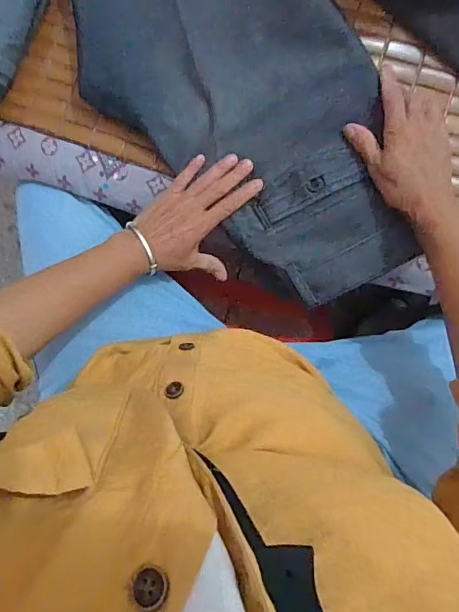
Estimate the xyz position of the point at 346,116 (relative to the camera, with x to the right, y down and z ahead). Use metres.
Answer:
(0.121, -0.199, 0.463)

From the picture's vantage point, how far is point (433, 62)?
1.618 ft

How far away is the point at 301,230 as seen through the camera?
47.9 cm

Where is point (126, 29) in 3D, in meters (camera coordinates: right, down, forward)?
(-0.114, -0.306, 0.451)

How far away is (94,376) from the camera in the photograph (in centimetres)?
38.7

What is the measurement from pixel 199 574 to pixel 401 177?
0.379m

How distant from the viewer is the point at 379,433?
1.423ft

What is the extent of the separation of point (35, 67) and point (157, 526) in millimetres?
517

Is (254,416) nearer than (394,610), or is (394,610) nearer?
(394,610)

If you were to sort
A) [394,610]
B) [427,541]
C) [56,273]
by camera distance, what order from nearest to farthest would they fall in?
[394,610], [427,541], [56,273]

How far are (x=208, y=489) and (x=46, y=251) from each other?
0.409 metres

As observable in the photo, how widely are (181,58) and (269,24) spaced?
0.100 metres

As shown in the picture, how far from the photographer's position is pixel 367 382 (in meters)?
0.469

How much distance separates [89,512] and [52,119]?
0.455 m

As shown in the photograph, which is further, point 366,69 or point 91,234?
point 91,234

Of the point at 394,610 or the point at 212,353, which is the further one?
the point at 212,353

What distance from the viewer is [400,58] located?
1.611 feet

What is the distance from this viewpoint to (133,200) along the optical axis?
509 millimetres

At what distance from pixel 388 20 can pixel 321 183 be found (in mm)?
205

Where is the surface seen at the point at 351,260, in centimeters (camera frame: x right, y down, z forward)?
(12.1, -4.9, 47.0)

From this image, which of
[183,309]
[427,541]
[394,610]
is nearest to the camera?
[394,610]

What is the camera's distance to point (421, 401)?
45.1cm

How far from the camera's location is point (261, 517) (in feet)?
0.757
